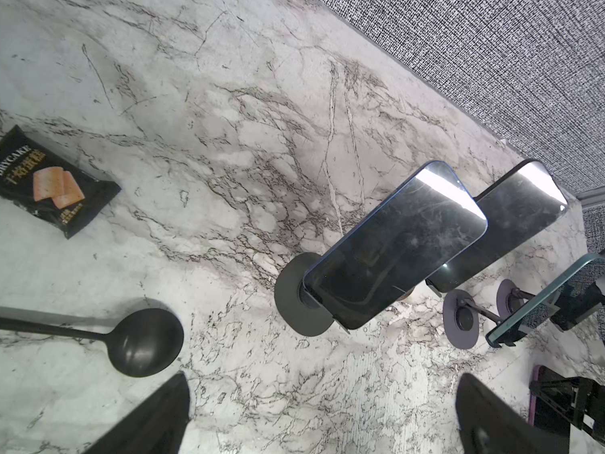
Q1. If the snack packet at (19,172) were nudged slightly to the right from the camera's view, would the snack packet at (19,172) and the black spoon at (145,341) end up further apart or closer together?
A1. Closer together

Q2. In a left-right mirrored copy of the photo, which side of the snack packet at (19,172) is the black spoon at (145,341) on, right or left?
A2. Left

